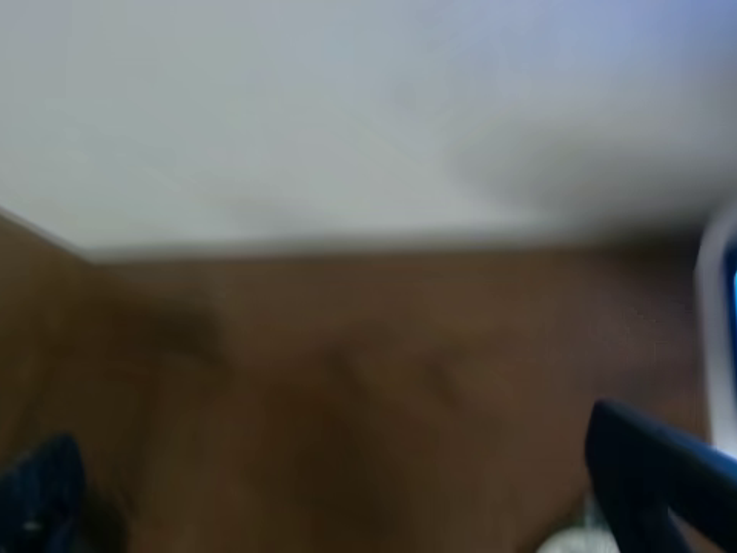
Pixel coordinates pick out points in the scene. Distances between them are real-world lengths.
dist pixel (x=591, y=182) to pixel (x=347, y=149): 144 millimetres
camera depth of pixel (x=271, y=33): 244 millimetres
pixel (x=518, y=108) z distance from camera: 255 millimetres
